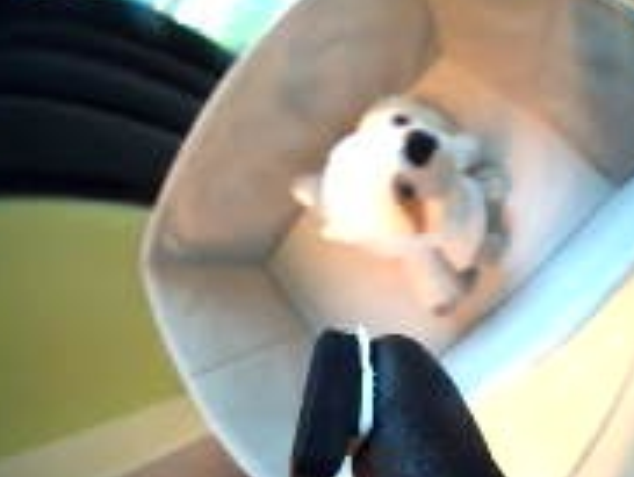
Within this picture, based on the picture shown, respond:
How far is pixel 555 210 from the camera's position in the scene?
0.186 metres

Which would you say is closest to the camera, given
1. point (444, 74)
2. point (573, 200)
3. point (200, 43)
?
point (573, 200)

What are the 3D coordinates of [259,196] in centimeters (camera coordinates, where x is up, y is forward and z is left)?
(4.2, 26.4, 5.6)

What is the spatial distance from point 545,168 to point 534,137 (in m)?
0.032

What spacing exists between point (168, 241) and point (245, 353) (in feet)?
0.412

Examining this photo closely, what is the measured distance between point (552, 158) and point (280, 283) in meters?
0.321

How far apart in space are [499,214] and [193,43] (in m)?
0.586

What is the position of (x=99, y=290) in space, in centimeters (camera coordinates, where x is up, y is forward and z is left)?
(-6.6, 32.5, 31.8)

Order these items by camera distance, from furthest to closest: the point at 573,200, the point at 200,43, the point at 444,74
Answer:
the point at 200,43
the point at 444,74
the point at 573,200

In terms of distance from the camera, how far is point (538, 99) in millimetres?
173

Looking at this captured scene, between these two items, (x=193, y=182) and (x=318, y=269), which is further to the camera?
(x=318, y=269)

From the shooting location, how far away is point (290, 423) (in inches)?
7.49

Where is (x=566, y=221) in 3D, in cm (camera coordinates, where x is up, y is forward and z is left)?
(2.2, 18.0, -21.7)

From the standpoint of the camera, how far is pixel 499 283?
206 mm

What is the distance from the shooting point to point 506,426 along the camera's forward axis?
0.631 feet

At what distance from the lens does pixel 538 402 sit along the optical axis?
18.2 cm

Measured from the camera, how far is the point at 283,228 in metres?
0.313

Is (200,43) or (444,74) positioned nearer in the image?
(444,74)

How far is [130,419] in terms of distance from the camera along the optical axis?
0.346 m

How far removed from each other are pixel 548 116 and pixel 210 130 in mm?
284

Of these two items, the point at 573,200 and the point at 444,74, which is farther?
the point at 444,74

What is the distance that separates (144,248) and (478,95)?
35.9cm

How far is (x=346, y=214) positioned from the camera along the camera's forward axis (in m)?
0.206
